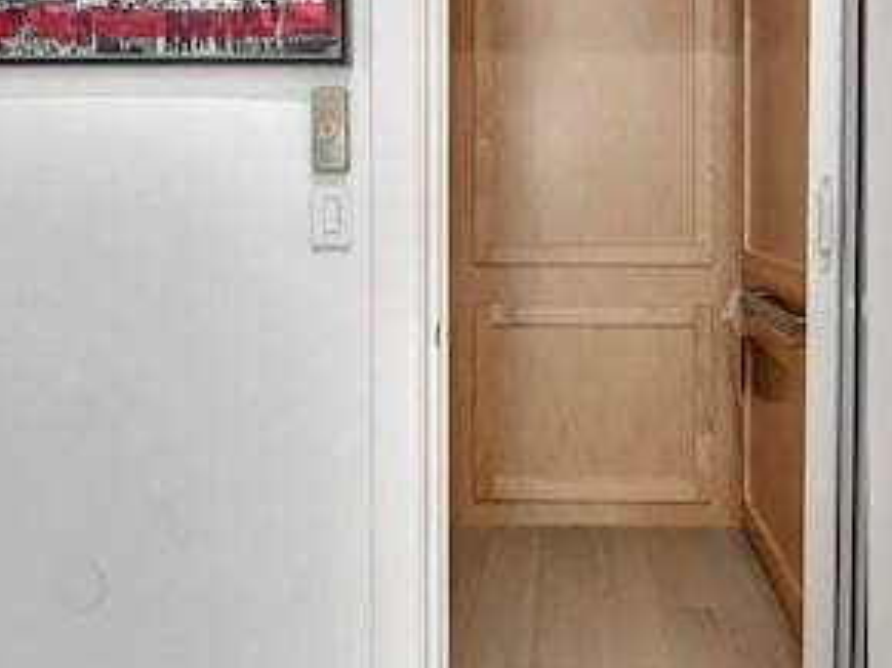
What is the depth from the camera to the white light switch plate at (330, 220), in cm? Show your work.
Edges: (330, 183), (331, 249)
Actual size across the view: about 11.8 cm
Apparent size = sqrt((331 - 330)^2 + (249 - 183)^2) = 66 px
Focal length: about 1090 px
Distance from the camera = focal length * actual size / apparent size = 1090 * 11.8 / 66 = 194.9 cm
